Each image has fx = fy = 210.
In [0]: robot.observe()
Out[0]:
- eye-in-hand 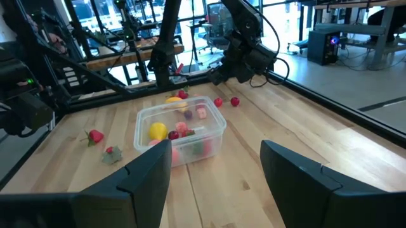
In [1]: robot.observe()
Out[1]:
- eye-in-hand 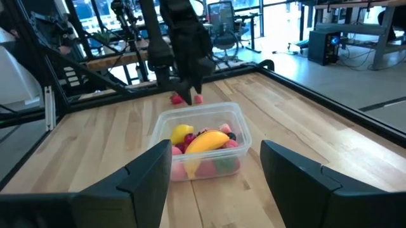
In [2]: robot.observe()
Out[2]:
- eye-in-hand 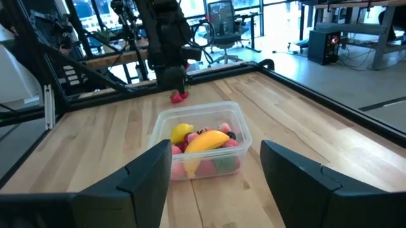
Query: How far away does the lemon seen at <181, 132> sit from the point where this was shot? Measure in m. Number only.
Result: 0.418
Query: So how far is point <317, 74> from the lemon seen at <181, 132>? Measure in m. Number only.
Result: 2.822
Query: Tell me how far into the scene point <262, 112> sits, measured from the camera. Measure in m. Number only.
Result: 0.521
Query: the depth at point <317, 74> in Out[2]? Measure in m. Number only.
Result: 2.700
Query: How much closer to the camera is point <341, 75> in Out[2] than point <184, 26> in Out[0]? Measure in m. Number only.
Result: 0.926
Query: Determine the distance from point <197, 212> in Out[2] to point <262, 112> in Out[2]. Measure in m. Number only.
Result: 0.314
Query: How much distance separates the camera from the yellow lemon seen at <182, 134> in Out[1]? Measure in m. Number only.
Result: 0.418
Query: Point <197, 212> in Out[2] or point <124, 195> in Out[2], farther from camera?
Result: point <197, 212> in Out[2]
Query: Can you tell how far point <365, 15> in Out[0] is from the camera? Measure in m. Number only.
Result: 2.888
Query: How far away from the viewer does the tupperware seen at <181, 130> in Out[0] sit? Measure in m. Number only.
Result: 0.432
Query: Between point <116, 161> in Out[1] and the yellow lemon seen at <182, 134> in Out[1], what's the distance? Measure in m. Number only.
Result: 0.151
